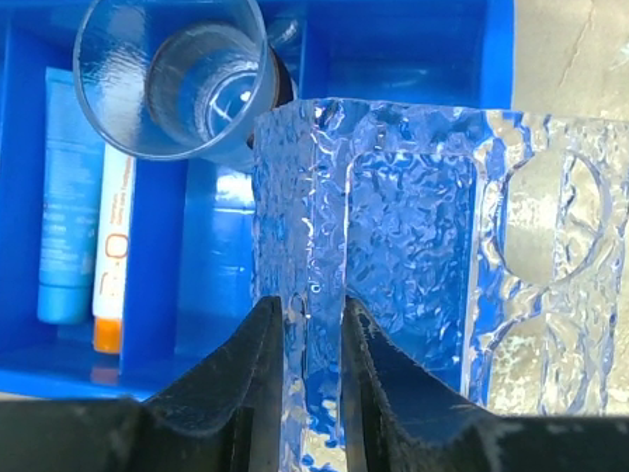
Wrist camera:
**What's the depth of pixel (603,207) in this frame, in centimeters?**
15.0 centimeters.

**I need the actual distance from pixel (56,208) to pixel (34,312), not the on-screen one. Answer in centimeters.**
6.3 centimeters.

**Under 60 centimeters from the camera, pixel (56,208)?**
Yep.

